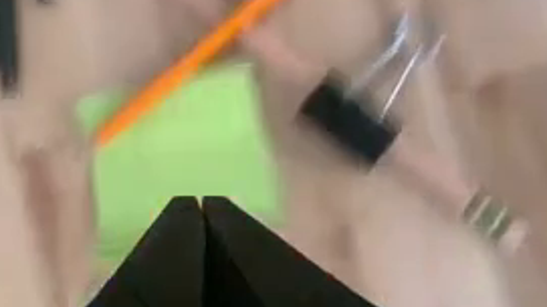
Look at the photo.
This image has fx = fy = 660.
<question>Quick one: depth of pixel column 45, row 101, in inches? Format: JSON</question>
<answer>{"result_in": 11.0}</answer>
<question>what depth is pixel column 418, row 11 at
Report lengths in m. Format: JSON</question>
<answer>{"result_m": 0.248}</answer>
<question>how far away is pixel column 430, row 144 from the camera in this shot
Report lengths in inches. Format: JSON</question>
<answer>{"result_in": 9.9}</answer>
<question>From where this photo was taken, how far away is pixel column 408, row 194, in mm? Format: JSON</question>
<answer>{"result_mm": 253}</answer>
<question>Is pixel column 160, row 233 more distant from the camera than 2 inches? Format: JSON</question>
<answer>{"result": true}</answer>
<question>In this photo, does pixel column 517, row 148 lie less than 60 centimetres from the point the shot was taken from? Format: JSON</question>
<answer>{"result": true}</answer>
